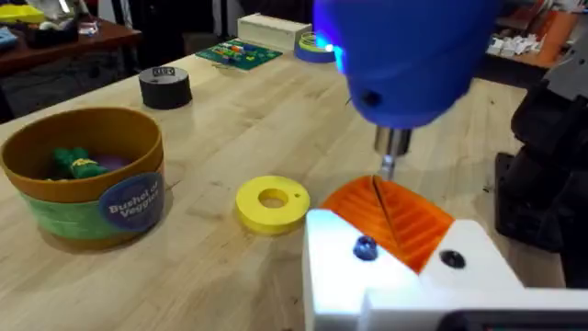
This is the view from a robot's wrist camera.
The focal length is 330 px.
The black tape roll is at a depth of 57.0 centimeters.
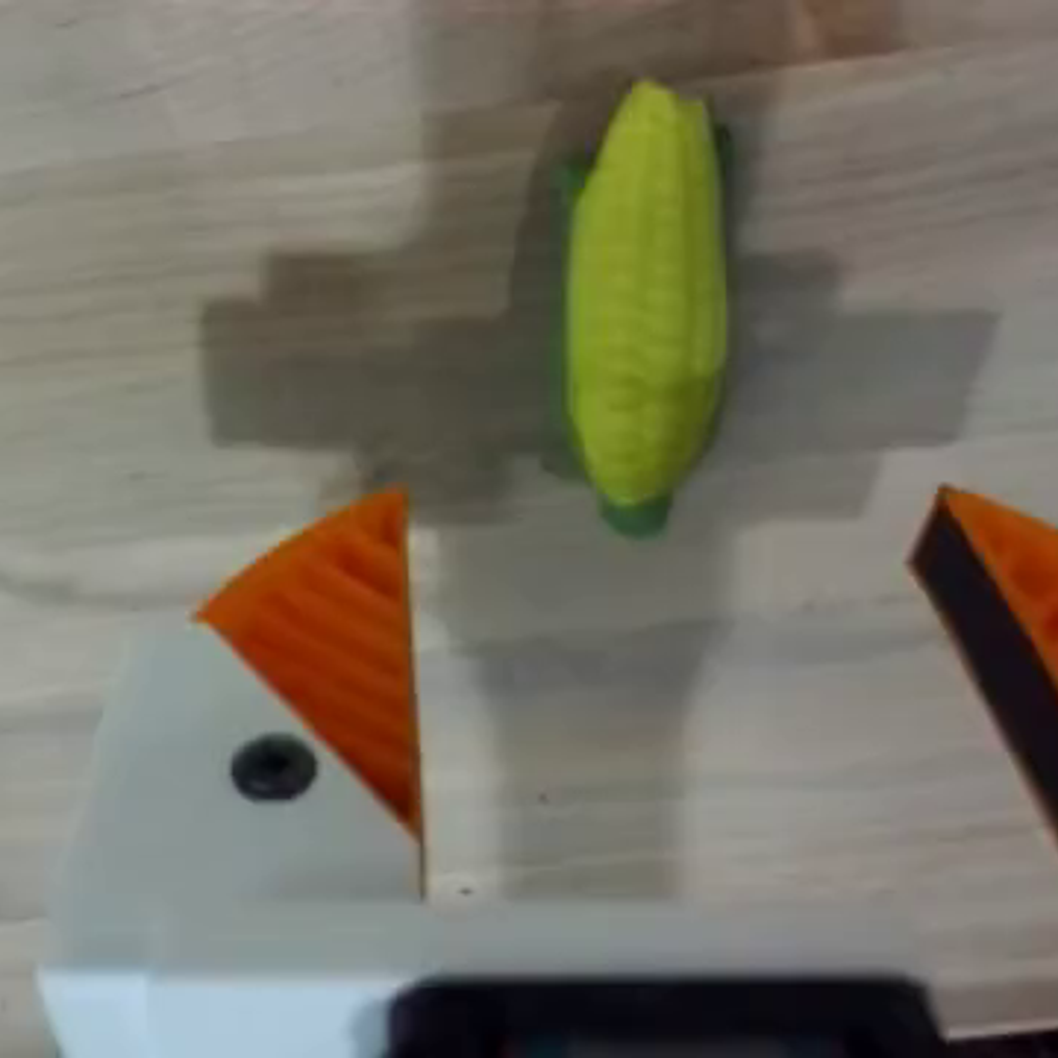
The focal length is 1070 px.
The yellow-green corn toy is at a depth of 20.3 centimeters.
